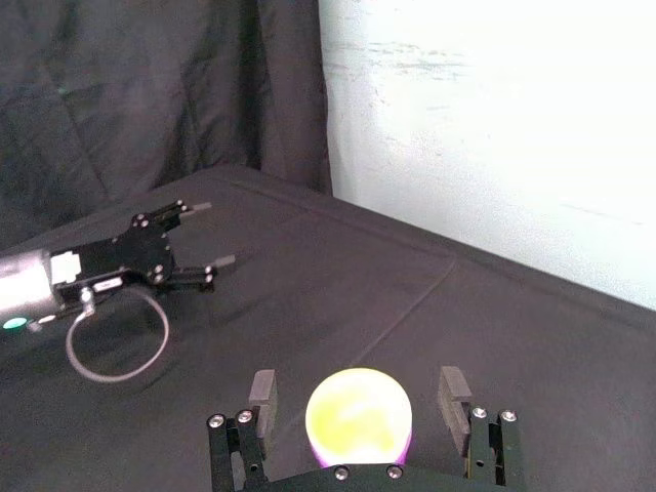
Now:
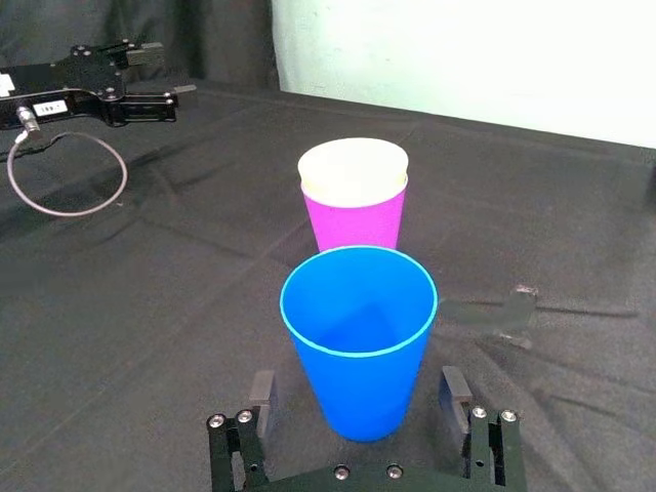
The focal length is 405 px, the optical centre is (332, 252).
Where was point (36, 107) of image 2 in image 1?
[96, 285]
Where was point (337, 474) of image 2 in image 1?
on the gripper
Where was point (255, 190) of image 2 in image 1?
[288, 337]
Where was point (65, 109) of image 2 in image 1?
[120, 283]
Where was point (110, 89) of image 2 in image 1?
[158, 268]
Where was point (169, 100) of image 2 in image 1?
[209, 277]
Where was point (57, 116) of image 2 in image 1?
[114, 288]
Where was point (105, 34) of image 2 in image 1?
[175, 133]
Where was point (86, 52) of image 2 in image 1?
[144, 222]
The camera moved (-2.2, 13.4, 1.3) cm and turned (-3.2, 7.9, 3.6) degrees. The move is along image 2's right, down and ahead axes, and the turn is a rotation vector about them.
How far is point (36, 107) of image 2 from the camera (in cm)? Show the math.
Same point in image 1: (96, 285)
Lens distortion: small
With the camera's turn undone = (96, 285) rotated by (3.2, -7.9, -3.6) degrees = (18, 282)
Shift in y = 282 − 107 = 175 px
Pixels from centre = 282 − 252 = 30 px
Depth = (focal length × move down − pixels from centre × move ahead) / shift = (405 × 13.4 − 30 × 1.3) / 175 = (5427 − 39) / 175 = 5388 / 175 = 30.8 cm
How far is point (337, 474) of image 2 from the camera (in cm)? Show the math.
Same point in image 1: it moves with the camera, so can't triangulate
Estimated depth ≈ 12.1 cm
